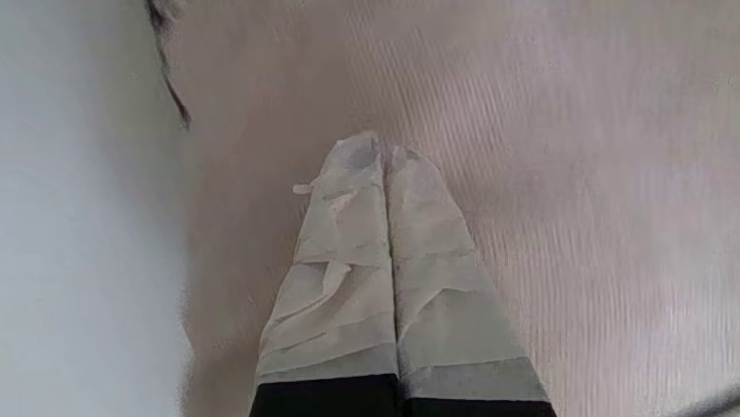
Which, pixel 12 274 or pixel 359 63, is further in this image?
pixel 12 274

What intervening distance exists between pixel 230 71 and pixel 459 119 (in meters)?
0.067

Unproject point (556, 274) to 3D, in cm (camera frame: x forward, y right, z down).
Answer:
(15.5, 4.3, 1.5)

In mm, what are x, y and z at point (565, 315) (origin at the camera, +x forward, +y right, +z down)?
(154, 45, 24)

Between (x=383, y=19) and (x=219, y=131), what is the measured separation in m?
0.054

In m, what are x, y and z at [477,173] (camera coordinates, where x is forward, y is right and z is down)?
(0.157, 0.025, -0.008)

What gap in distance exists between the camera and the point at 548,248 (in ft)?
0.509

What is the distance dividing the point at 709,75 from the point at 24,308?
0.895ft

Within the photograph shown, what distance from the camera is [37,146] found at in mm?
305

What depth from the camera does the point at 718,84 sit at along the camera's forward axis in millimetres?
172

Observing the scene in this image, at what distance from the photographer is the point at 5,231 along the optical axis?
289 millimetres

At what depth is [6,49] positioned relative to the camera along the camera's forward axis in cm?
32.0

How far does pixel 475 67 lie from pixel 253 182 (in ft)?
0.207

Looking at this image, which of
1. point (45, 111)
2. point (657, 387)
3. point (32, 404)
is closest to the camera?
point (657, 387)

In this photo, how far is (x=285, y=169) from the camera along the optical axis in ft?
0.542

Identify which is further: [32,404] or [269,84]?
[32,404]

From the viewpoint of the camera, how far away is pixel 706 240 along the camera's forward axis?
0.544ft

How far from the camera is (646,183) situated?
162mm

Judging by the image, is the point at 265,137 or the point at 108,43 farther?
the point at 108,43

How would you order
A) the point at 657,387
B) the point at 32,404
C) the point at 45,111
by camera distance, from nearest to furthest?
the point at 657,387, the point at 32,404, the point at 45,111

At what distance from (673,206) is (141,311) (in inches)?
8.37

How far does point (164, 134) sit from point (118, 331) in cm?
9.6

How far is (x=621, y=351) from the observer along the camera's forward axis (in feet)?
0.516
